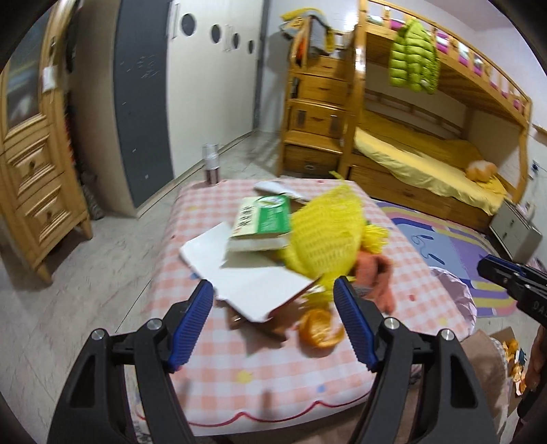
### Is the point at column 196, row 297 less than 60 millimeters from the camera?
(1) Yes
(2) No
(2)

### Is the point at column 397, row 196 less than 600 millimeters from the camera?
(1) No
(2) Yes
(1)

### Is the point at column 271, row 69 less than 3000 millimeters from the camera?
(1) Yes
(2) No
(1)

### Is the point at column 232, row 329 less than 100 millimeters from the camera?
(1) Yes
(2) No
(2)

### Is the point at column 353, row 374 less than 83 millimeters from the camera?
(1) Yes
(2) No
(2)

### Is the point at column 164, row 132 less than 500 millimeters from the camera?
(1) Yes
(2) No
(2)

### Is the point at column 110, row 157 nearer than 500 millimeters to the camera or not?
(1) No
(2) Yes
(1)

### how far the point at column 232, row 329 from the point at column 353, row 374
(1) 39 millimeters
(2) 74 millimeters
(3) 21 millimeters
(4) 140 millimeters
(4)

